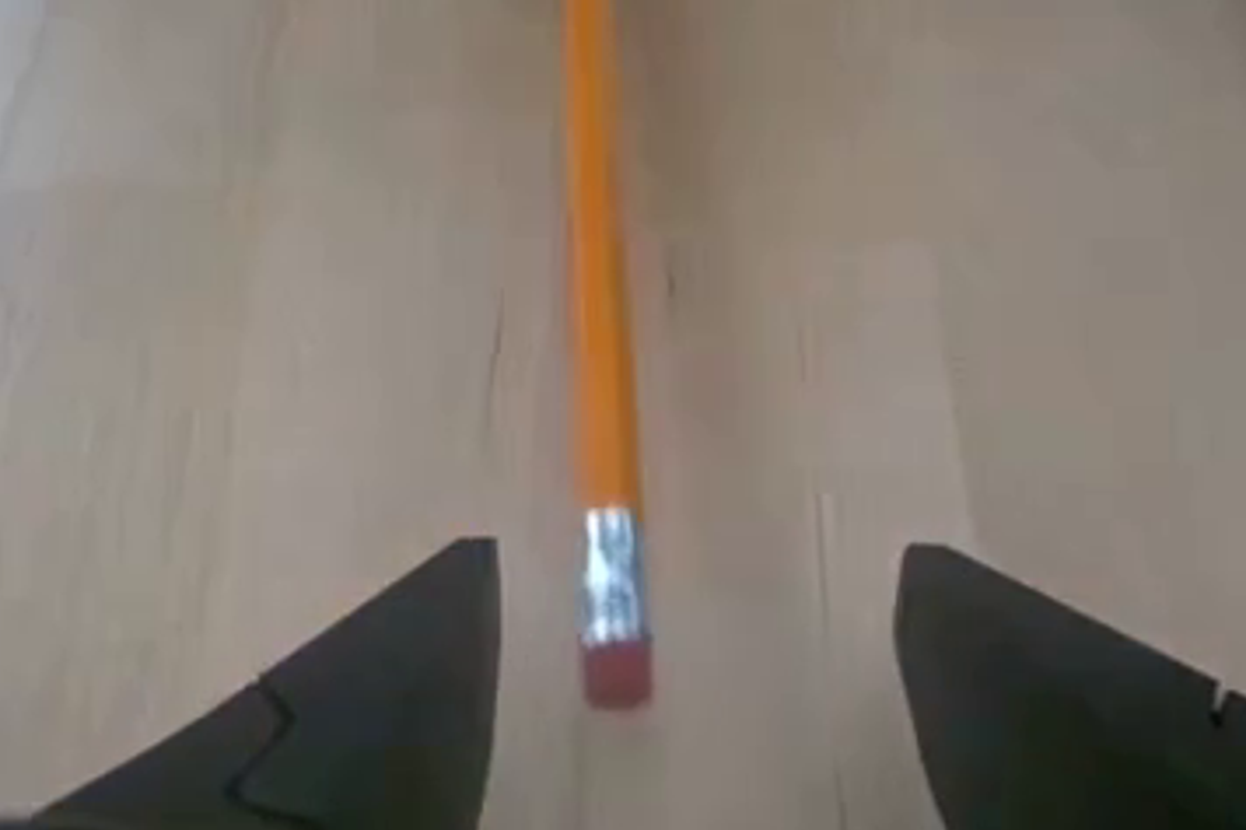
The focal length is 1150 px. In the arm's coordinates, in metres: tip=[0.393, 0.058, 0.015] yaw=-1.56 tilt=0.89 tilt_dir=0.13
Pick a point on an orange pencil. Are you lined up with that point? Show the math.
Orange pencil: at (614, 635)
Going straight down, the gripper lands at: (725, 676)
Offset right in the picture ≈ -0.012 m
Offset up in the picture ≈ 0.004 m
Picture right, in the arm's axes = (cos(yaw), sin(yaw)) = (cos(-1.56), sin(-1.56)) = (0.011, -1.000)
Picture up, in the arm's axes = (-sin(yaw), cos(yaw)) = (1.000, 0.011)
Move = offset right × picture right + offset up × picture up = -0.012 × (0.011, -1.000) + 0.004 × (1.000, 0.011) = (0.004, 0.012) m
Target = tip + move = (0.393, 0.058) + (0.004, 0.012) = (0.397, 0.070) m
Length of the move = √(0.004² + 0.012²) = 0.013 m
Lined up (within 0.02 m)? 0.013 < 0.02, so yes
